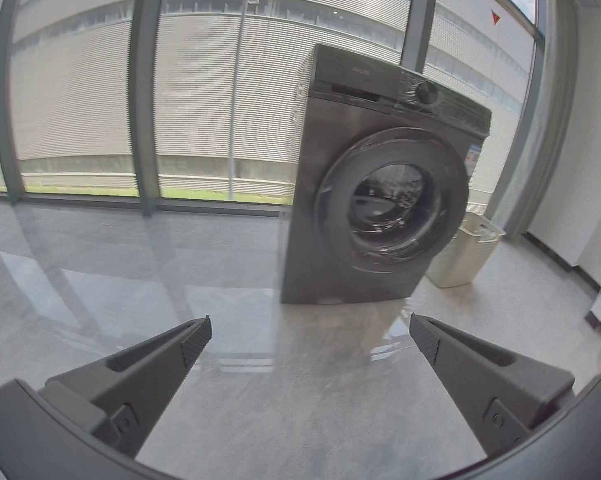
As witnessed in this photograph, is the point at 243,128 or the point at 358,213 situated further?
the point at 243,128

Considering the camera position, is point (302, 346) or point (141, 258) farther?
point (141, 258)

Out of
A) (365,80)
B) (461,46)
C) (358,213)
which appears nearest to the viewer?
(365,80)

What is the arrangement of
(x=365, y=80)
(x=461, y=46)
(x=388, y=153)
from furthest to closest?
1. (x=461, y=46)
2. (x=388, y=153)
3. (x=365, y=80)

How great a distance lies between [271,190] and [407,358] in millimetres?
1159

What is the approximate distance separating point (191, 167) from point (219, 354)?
1.058 metres

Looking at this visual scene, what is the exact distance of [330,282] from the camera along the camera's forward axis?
76.2 centimetres

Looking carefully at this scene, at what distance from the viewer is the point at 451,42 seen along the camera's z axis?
30.60 inches

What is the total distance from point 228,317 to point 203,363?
0.627 feet

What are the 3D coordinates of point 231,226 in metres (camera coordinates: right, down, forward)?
(-0.401, -0.074, 1.211)

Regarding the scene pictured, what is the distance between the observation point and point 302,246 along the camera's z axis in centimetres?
64.6

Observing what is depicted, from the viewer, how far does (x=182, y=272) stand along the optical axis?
0.863m

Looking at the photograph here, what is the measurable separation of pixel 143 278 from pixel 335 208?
0.836 metres

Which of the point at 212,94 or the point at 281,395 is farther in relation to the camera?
the point at 212,94

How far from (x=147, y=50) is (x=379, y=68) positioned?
1.147m

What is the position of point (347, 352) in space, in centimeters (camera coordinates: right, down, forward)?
(15.8, 39.1, 68.8)

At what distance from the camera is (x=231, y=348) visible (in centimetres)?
64.4

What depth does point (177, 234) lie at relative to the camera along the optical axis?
1.065 m

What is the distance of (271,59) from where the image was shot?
2.820 feet

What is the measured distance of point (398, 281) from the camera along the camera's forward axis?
816 millimetres

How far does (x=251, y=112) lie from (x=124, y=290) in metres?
1.064

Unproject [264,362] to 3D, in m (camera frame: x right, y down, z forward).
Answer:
(-0.113, 0.387, 0.628)

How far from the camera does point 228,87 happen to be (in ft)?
3.038
